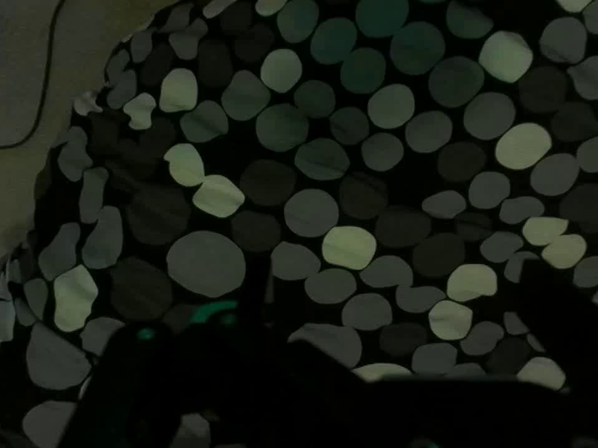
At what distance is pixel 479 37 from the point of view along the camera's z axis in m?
0.404

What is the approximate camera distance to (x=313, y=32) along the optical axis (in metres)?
0.433

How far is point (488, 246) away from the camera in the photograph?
0.480 meters

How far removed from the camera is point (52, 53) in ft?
3.832

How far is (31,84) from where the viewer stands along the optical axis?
1199 mm

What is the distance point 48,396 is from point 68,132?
14.14 inches

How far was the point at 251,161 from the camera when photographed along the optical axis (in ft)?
1.523

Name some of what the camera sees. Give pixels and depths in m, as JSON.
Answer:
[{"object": "dotted worktop", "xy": [379, 249], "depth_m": 0.479}]

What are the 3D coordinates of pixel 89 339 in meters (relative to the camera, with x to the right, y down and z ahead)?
(-0.250, 0.138, 0.550)

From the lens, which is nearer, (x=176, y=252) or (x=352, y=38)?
(x=352, y=38)

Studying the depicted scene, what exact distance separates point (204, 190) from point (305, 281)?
0.146 m

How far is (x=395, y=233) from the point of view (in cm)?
47.1

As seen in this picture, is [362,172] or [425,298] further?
[425,298]

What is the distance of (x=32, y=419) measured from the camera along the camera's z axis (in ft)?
1.965

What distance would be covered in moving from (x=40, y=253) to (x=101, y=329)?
0.179 meters

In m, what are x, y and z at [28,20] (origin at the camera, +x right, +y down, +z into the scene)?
(-0.664, -0.500, 1.139)

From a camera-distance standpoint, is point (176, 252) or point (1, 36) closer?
point (176, 252)

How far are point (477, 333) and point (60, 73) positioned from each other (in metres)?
1.170
